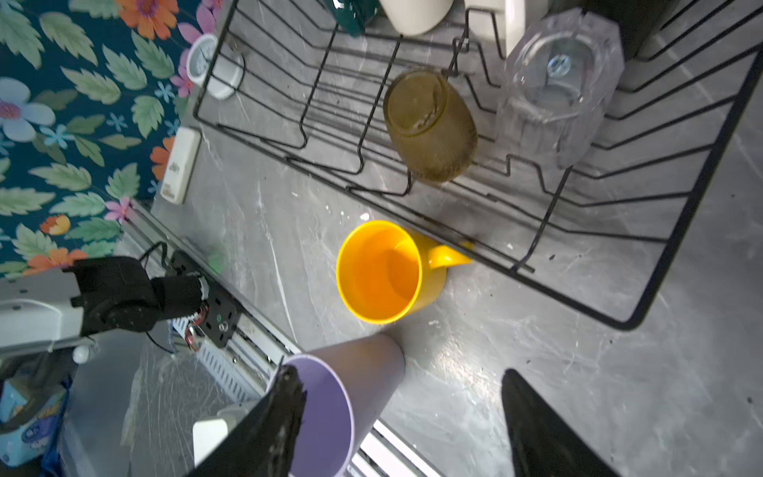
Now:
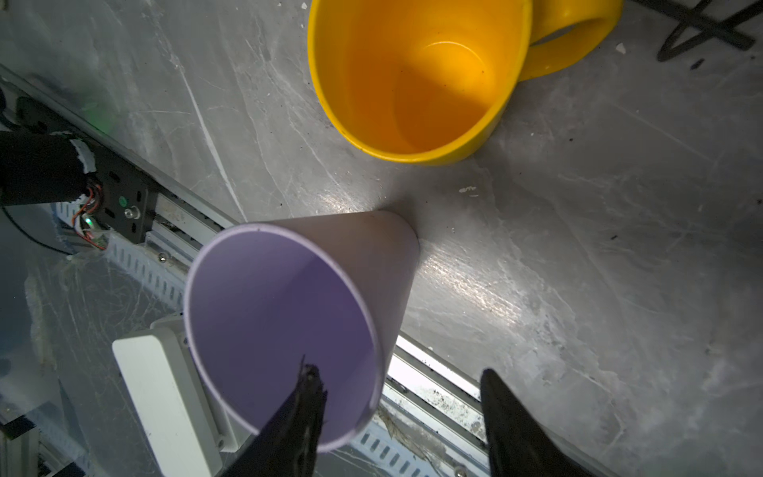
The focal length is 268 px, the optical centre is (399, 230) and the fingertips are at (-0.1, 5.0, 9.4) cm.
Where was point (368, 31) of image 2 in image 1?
[366, 251]
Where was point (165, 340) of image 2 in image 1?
[229, 424]
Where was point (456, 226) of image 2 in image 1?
[427, 347]
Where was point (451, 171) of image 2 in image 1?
[423, 310]
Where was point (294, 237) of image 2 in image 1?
[320, 361]
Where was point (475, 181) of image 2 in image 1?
[437, 317]
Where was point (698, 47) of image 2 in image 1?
[551, 247]
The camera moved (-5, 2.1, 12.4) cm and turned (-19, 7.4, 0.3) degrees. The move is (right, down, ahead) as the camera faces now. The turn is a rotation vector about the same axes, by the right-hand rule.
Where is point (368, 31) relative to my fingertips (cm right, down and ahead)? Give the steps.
Match in image 1: (366, 251)
Lens distortion: small, but non-square pixels can throw off triangulation
Depth ~ 12.7 cm
Right of the camera ~ -1.5 cm
Down from the camera ~ -8.9 cm
Offset = (right, down, depth) - fingertips = (-1.5, -8.9, 12.7) - (-0.1, 5.0, 9.4) = (-1.4, -13.9, 3.3) cm
If I closed now, would that point be between the fingertips? no
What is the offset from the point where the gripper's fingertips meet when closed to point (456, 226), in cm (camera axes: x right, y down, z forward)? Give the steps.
Match in image 1: (427, 347)
Lens distortion: small
With the camera's turn undone = (427, 347) rotated by (19, -7.4, -0.3) degrees = (391, 251)
Parallax in x = 391 - 456 = -65 px
Pixels from centre = 391 - 399 = -8 px
Depth = (focal length * move right - pixels from centre * move ahead) / parallax = (268 * (-5) - (-8) * 12.4) / (-65) = (-1340 - (-99.2)) / (-65) = -1240.8 / (-65) = 19.1 cm
Right of the camera = (x - centre x) * depth / focal length = (456 - 399) * 19.1 / 268 = 4.1 cm
Down from the camera = (y - centre y) * depth / focal length = (226 - 230) * 19.1 / 268 = -0.3 cm
Offset = (right, down, depth) - fingertips = (4.1, -0.3, 19.1) - (-0.1, 5.0, 9.4) = (4.2, -5.3, 9.7) cm
If I closed now, would that point be between the fingertips? no
